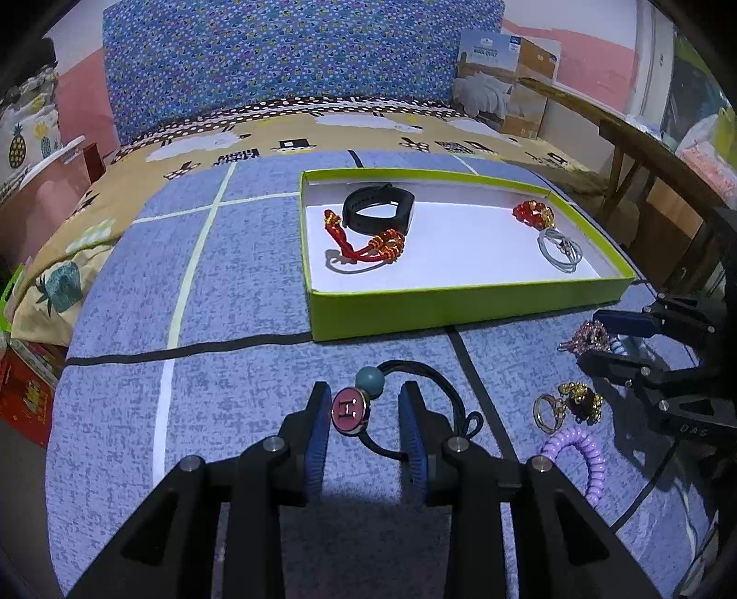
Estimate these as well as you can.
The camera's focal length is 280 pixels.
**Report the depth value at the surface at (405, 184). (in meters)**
Roughly 0.238 meters.

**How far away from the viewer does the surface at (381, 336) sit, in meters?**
Roughly 0.148 meters.

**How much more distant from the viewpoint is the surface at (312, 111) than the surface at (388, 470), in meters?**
Roughly 0.754 meters.

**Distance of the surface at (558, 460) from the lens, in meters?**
Roughly 0.105 meters.

